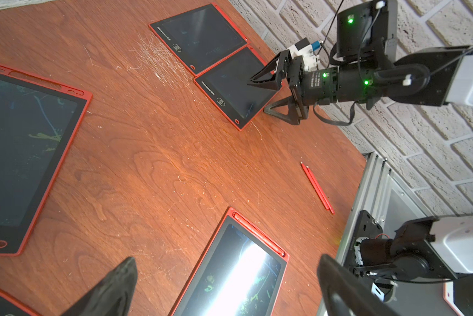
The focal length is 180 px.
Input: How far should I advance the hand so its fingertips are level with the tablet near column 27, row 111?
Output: 0.194m or so.
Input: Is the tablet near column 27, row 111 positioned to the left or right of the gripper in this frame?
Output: For the tablet near column 27, row 111, it's left.
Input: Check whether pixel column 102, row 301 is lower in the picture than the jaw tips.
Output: Yes.
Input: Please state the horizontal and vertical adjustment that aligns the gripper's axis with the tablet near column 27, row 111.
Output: Move the gripper 0.283m to the left and 0.024m up.
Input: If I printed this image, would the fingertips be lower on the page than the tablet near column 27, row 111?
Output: Yes.
